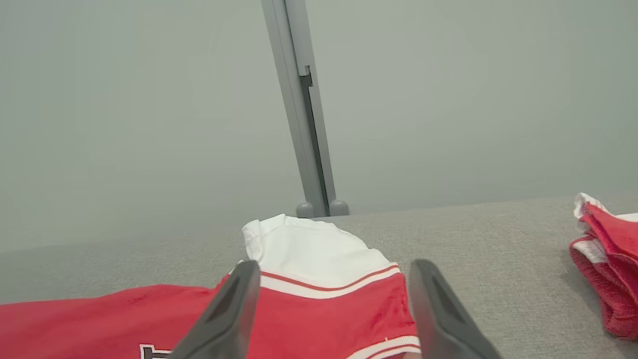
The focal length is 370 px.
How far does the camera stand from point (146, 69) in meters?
0.735

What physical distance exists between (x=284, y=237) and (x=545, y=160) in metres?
0.579

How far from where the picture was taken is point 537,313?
0.800ft

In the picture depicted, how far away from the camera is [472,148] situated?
27.66 inches

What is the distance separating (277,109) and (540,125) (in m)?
0.479

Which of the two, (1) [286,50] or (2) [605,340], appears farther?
(1) [286,50]

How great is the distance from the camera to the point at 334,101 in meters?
0.710

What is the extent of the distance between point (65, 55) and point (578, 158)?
0.981m

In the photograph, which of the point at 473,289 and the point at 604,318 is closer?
the point at 604,318

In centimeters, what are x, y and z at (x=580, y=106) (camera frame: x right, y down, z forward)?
(44.9, -12.6, 64.8)

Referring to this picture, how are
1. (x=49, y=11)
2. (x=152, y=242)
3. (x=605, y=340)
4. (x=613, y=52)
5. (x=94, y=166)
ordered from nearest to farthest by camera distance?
(x=605, y=340) → (x=152, y=242) → (x=613, y=52) → (x=49, y=11) → (x=94, y=166)

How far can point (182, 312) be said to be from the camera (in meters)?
0.292

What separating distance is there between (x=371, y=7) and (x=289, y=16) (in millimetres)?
137

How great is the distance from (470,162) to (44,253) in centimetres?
71.3

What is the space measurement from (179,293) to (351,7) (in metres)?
0.530

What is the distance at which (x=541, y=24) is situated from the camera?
0.614 metres

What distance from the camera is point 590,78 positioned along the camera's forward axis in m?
0.631

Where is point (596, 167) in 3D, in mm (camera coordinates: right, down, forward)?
(515, -23, 682)

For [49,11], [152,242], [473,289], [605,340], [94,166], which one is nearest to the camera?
[605,340]

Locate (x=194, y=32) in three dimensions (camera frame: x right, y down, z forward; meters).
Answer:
(-0.220, -0.256, 0.700)

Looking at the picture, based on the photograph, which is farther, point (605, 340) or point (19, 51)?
point (19, 51)

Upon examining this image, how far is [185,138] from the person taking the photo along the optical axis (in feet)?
2.552

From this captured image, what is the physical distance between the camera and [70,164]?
835mm
